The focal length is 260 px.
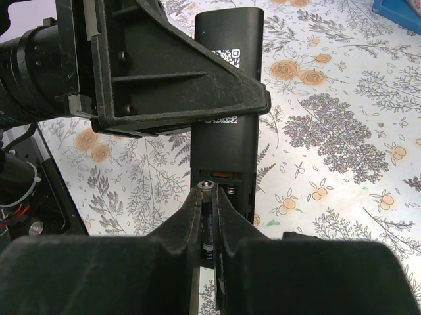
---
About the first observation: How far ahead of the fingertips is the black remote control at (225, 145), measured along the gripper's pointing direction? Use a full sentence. The approach-axis offset between the TCP and the black remote control at (225, 145) is 1.6 centimeters.
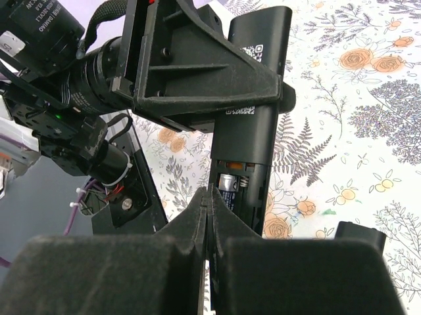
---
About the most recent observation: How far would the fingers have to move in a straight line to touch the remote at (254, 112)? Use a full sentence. Measured from the fingertips, the remote at (254, 112) is 5.2 centimeters away.
